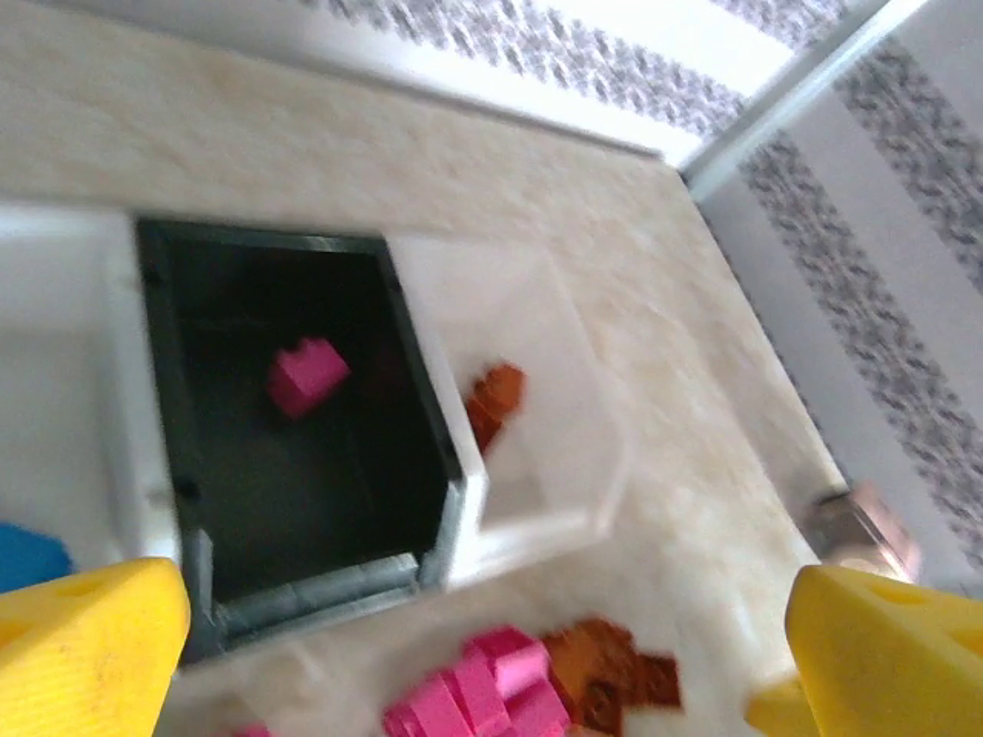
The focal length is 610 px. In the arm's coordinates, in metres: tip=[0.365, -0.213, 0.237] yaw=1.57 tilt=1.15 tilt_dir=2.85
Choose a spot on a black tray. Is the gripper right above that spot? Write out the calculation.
Black tray: at (312, 515)
Where the gripper would land: (196, 716)
Gap right in the image ≈ 0.031 m
Gap up in the image ≈ 0.093 m
Image right, in the arm's axes = (cos(yaw), sin(yaw)) = (cos(1.57), sin(1.57)) = (0.001, 1.000)
Image up, in the arm's axes = (-sin(yaw), cos(yaw)) = (-1.000, 0.001)
Move = gap right × image right + gap up × image up = 0.031 × (0.001, 1.000) + 0.093 × (-1.000, 0.001) = (-0.093, 0.031) m
Goal = tip + move = (0.365, -0.213) + (-0.093, 0.031) = (0.272, -0.182) m
Length of the move = √((-0.093)² + 0.031²) = 0.098 m
Lined up (within 0.02 m)? 0.098 ≥ 0.02, so no
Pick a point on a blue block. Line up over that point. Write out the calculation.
Blue block: at (33, 556)
Where the gripper would land: (196, 716)
Gap right in the image ≈ -0.075 m
Gap up in the image ≈ 0.044 m
Image right, in the arm's axes = (cos(yaw), sin(yaw)) = (cos(1.57), sin(1.57)) = (0.001, 1.000)
Image up, in the arm's axes = (-sin(yaw), cos(yaw)) = (-1.000, 0.001)
Move = gap right × image right + gap up × image up = -0.075 × (0.001, 1.000) + 0.044 × (-1.000, 0.001) = (-0.044, -0.075) m
Goal = tip + move = (0.365, -0.213) + (-0.044, -0.075) = (0.321, -0.288) m
Length of the move = √((-0.044)² + (-0.075)²) = 0.087 m
Lined up before the move (within 0.02 m)? 0.087 ≥ 0.02, so no
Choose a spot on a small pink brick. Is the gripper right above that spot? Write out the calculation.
Small pink brick: at (516, 656)
Where the gripper would land: (196, 716)
Gap right in the image ≈ 0.136 m
Gap up in the image ≈ 0.032 m
Image right, in the arm's axes = (cos(yaw), sin(yaw)) = (cos(1.57), sin(1.57)) = (0.001, 1.000)
Image up, in the arm's axes = (-sin(yaw), cos(yaw)) = (-1.000, 0.001)
Move = gap right × image right + gap up × image up = 0.136 × (0.001, 1.000) + 0.032 × (-1.000, 0.001) = (-0.032, 0.136) m
Goal = tip + move = (0.365, -0.213) + (-0.032, 0.136) = (0.333, -0.077) m
Length of the move = √((-0.032)² + 0.136²) = 0.140 m
Lined up (within 0.02 m)? 0.140 ≥ 0.02, so no
